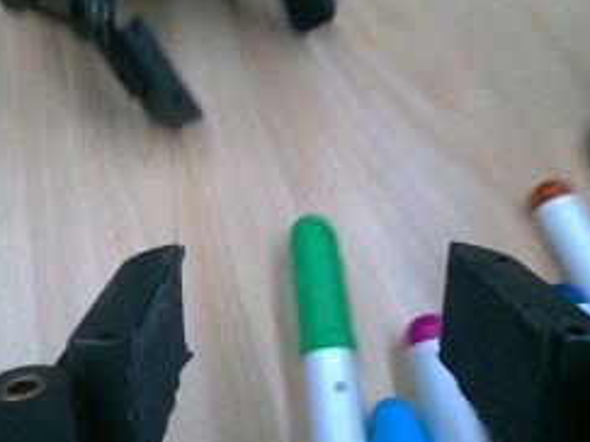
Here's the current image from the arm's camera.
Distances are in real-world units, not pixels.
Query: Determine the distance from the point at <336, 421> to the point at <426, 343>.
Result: Around 3.6 cm.
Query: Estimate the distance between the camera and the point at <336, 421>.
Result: Around 14.0 cm.
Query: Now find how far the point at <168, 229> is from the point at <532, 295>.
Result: Around 12.8 cm.
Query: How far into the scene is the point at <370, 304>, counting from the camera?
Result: Around 17.4 cm.
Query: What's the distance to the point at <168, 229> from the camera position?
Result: Around 18.0 cm.
